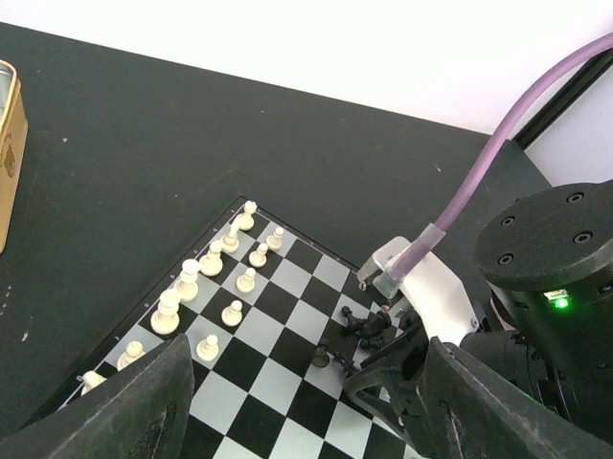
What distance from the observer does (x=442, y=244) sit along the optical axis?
1.611ft

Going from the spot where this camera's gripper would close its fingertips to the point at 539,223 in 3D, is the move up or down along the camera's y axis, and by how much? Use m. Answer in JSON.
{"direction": "up", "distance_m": 0.037}

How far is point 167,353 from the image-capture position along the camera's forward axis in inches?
3.17

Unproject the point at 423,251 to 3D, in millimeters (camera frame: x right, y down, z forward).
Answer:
(66, 11, 213)

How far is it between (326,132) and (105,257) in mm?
356

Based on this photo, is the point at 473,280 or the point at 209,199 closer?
the point at 209,199

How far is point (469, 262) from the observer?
48.9 centimetres

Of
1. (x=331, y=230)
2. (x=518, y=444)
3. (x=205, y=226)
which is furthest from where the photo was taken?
(x=331, y=230)

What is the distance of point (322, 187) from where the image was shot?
1.544 ft

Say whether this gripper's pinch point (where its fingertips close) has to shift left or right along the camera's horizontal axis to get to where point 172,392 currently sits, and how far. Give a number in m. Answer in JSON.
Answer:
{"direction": "left", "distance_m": 0.031}

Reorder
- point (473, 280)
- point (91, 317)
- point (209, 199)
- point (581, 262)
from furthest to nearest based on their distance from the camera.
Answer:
point (473, 280) → point (209, 199) → point (91, 317) → point (581, 262)

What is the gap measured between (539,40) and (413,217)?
18.24 inches

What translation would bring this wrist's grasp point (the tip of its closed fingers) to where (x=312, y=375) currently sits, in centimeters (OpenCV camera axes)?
(0.3, 8.0, 19.9)

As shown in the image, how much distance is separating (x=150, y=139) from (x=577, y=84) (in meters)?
0.82

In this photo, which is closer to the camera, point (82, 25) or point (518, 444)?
point (518, 444)

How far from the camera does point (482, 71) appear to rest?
2.303 feet

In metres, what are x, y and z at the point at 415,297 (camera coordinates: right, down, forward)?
(0.062, 0.038, 0.217)

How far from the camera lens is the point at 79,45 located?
1.546ft

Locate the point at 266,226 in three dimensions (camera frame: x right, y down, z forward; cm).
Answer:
(-4.1, -0.6, 37.6)

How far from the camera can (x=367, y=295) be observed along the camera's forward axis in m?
0.37

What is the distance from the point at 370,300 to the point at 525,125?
2.374 ft

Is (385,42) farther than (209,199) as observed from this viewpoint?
Yes

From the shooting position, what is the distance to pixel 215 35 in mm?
544

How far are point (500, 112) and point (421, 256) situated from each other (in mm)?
734

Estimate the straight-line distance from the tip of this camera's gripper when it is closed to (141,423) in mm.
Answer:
41

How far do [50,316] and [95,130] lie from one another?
0.21 m

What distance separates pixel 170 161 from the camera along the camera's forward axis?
1.327 ft
